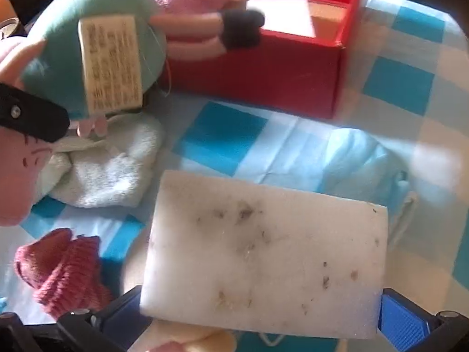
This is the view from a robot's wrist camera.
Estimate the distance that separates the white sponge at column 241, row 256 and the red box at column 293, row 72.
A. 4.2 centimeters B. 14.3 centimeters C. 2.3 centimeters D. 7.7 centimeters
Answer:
B
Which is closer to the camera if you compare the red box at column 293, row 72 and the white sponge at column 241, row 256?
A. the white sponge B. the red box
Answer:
A
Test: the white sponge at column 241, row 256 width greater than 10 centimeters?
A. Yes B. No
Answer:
B
